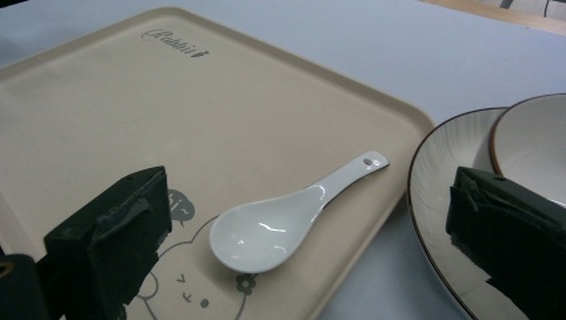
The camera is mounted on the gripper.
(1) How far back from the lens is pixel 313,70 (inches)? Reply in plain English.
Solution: Around 11 inches.
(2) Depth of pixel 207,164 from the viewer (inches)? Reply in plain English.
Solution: Approximately 9 inches.
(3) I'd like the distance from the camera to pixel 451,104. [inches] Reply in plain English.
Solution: It's roughly 10 inches from the lens.
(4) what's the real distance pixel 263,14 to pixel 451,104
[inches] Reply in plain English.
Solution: approx 10 inches
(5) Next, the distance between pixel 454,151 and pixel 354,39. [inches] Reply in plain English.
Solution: Best guess: 8 inches.
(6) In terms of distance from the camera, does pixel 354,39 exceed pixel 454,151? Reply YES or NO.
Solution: YES
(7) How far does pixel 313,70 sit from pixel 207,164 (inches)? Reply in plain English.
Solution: Best guess: 6 inches.
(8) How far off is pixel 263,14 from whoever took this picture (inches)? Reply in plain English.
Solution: 15 inches from the camera.
